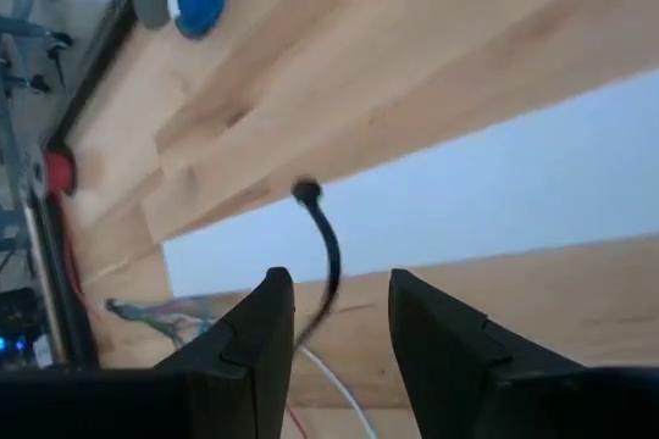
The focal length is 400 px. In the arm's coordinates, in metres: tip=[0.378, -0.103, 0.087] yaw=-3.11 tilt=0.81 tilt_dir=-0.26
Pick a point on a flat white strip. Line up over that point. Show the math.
Flat white strip: pixel (505, 172)
Where the gripper would land: (478, 243)
Offset right in the image ≈ 0.009 m
Offset up in the image ≈ 0.030 m
Image right, in the arm's axes = (cos(yaw), sin(yaw)) = (cos(-3.11), sin(-3.11)) = (-1.000, -0.032)
Image up, in the arm's axes = (-sin(yaw), cos(yaw)) = (0.032, -1.000)
Move = offset right × image right + offset up × image up = 0.009 × (-1.000, -0.032) + 0.030 × (0.032, -1.000) = (-0.008, -0.030) m
Goal = tip + move = (0.378, -0.103) + (-0.008, -0.030) = (0.370, -0.133) m
Length of the move = √((-0.008)² + (-0.030)²) = 0.031 m
Lined up to begin with (within 0.02 m)? 0.031 ≥ 0.02, so no
